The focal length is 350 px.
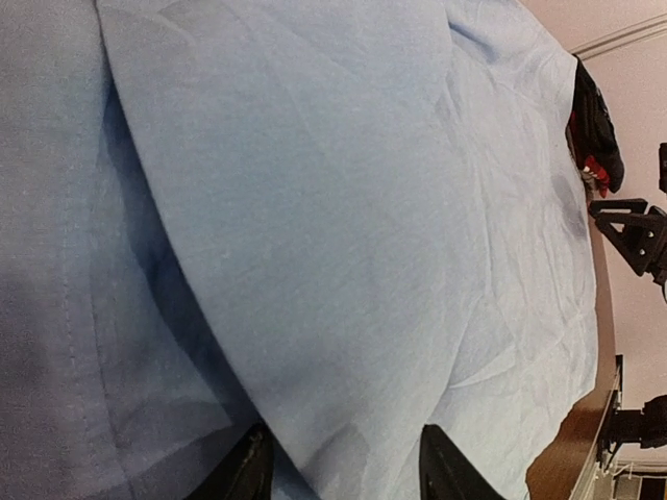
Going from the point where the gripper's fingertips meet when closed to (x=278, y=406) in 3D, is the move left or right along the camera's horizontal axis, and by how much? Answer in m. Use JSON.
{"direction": "left", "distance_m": 0.021}

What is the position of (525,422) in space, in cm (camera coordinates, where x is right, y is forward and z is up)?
(13.4, 21.4, -11.8)

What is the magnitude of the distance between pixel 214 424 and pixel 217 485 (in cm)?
2.8

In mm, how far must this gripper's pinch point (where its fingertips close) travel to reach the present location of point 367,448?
33

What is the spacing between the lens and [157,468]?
0.242ft

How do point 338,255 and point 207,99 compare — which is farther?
point 338,255

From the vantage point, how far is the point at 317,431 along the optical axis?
108 millimetres

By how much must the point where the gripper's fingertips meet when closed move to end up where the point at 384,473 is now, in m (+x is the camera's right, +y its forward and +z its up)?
(0.016, 0.030, -0.032)

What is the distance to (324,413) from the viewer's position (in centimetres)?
11.1

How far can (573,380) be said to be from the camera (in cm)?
30.7

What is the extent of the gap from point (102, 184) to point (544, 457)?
1.173ft

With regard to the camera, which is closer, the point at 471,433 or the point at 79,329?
the point at 79,329

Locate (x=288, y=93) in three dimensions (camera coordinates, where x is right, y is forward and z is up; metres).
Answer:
(-0.020, 0.120, 0.063)

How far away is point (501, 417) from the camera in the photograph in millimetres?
190

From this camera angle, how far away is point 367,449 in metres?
0.120

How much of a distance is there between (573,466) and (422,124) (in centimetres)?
43.0

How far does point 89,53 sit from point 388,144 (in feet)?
0.414

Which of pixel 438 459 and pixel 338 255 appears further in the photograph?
pixel 338 255

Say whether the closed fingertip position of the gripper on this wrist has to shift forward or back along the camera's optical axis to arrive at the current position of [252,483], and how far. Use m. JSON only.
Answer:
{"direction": "back", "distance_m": 0.021}

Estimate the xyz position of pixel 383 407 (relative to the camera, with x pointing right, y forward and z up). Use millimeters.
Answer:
(16, 128, -57)

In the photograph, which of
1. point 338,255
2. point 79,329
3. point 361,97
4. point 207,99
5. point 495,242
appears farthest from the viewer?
point 495,242

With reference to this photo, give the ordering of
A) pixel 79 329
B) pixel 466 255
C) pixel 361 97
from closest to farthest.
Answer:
1. pixel 79 329
2. pixel 361 97
3. pixel 466 255

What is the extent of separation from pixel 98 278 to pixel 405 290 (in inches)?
4.52

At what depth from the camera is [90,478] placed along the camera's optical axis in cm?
6.1

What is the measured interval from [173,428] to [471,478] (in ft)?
0.247

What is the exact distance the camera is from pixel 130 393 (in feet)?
0.243

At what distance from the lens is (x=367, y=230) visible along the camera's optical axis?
0.137 meters
